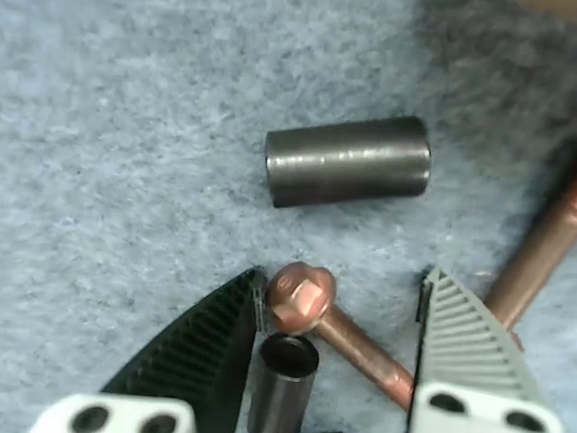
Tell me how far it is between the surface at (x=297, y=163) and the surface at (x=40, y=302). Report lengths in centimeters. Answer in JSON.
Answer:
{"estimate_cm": 9}
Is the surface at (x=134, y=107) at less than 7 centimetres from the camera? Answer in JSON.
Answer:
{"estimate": false}
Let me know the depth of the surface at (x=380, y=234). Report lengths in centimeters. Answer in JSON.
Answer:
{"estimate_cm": 11}
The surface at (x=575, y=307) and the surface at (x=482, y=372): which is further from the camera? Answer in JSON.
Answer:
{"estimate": "surface at (x=575, y=307)"}
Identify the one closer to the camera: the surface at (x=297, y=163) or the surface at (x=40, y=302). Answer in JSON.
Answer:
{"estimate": "surface at (x=297, y=163)"}
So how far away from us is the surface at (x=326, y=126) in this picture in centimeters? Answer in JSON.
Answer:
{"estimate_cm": 9}
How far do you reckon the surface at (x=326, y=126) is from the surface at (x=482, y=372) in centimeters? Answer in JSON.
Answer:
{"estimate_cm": 6}
